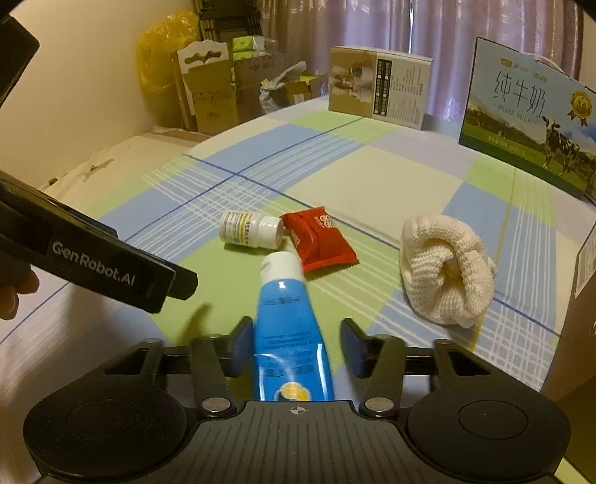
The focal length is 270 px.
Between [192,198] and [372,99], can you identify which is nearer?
[192,198]

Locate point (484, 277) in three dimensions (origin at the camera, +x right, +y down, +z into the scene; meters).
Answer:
(0.105, 0.012, 0.131)

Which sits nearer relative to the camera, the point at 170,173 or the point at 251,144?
the point at 170,173

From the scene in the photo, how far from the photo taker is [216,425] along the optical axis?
50 millimetres

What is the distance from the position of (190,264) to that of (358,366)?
163 millimetres

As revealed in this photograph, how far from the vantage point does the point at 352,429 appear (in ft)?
0.16

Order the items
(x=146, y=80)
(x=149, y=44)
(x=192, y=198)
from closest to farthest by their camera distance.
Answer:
(x=192, y=198), (x=149, y=44), (x=146, y=80)

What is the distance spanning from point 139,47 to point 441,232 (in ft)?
5.24

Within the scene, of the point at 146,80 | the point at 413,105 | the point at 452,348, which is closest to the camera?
the point at 452,348

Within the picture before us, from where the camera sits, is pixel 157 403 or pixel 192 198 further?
pixel 192 198

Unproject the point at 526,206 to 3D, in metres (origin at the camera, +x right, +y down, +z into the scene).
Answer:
(0.302, -0.067, 0.271)

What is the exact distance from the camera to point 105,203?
287mm

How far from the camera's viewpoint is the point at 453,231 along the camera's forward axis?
146 millimetres

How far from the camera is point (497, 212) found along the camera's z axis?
0.26m

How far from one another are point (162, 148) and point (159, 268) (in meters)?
1.26

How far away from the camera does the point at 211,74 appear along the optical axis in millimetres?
921

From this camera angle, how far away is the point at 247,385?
129 millimetres

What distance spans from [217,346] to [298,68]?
121.3 centimetres

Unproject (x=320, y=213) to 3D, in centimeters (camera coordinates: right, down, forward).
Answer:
(1.9, -3.5, 22.3)

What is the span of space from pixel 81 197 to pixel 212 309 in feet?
3.60

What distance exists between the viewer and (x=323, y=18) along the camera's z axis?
1.13 meters

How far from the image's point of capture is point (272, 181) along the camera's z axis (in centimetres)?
30.2

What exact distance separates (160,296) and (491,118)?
0.50 m
